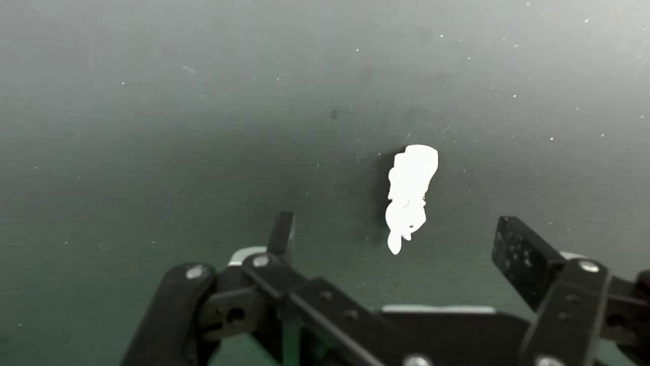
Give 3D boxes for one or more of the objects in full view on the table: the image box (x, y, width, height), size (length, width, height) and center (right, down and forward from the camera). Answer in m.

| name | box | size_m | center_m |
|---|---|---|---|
| white figurine | [386, 145, 52, 110] | [0.096, 0.037, 0.026] | [0.070, 0.012, 0.326] |

